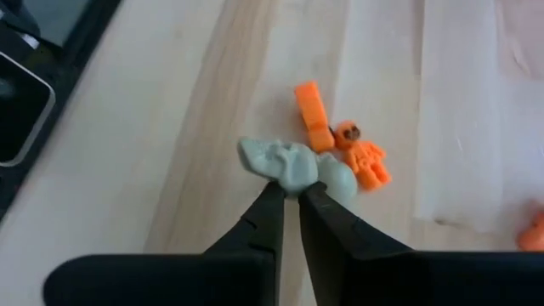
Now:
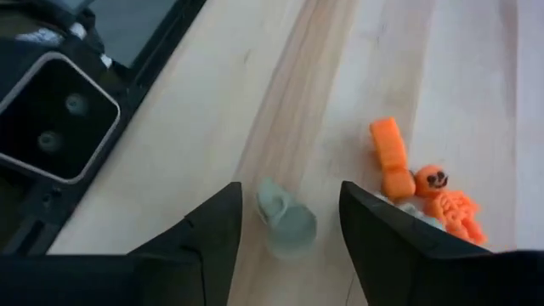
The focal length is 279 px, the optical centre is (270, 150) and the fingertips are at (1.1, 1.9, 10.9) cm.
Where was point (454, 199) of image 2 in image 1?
[365, 149]
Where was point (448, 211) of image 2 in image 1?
[360, 159]
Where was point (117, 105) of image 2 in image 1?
[51, 88]
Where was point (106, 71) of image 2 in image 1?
[34, 52]
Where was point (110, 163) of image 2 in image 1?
[51, 144]
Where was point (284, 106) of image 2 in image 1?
[220, 74]
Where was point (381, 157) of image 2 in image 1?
[304, 117]
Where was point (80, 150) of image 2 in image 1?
[14, 133]
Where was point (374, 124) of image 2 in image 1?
[297, 89]
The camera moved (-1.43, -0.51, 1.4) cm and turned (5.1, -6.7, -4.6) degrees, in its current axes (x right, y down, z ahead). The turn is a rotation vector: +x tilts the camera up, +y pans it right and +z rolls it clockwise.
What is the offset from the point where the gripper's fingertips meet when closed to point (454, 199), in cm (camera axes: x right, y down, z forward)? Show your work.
Same point in image 1: (365, 149)
Lens distortion: small
With the camera's turn undone = (365, 149) rotated by (-5.1, 6.7, 4.6) degrees = (402, 184)
Shift in x = 402 - 454 = -52 px
Pixels from centre = 402 - 270 = 132 px
Depth = (focal length * move right - pixels from centre * move ahead) / shift = (279 * (-1.43) - 132 * 1.4) / (-52) = (-398.97 - 184.8) / (-52) = -583.77 / (-52) = 11.2 cm
Right of the camera = (x - centre x) * depth / focal length = (454 - 270) * 11.2 / 279 = 7.4 cm
Down from the camera = (y - centre y) * depth / focal length = (199 - 150) * 11.2 / 279 = 2.0 cm
From the fingertips = (right, down, depth) - fingertips = (7.4, 2.0, 11.2) - (1.1, 1.9, 10.9) = (6.3, 0.1, 0.3) cm
If I closed now, would that point be between the fingertips? no
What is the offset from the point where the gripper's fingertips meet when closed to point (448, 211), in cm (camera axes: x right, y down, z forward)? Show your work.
Same point in image 1: (360, 159)
Lens distortion: small
With the camera's turn undone = (360, 159) rotated by (-5.1, 6.7, 4.6) degrees = (396, 194)
Shift in x = 396 - 448 = -52 px
Pixels from centre = 396 - 270 = 126 px
Depth = (focal length * move right - pixels from centre * move ahead) / shift = (279 * (-1.43) - 126 * 1.4) / (-52) = (-398.97 - 176.4) / (-52) = -575.37 / (-52) = 11.1 cm
Right of the camera = (x - centre x) * depth / focal length = (448 - 270) * 11.1 / 279 = 7.1 cm
Down from the camera = (y - centre y) * depth / focal length = (211 - 150) * 11.1 / 279 = 2.4 cm
From the fingertips = (right, down, depth) - fingertips = (7.1, 2.4, 11.1) - (1.1, 1.9, 10.9) = (6.0, 0.5, 0.2) cm
If I closed now, would that point be between the fingertips? no
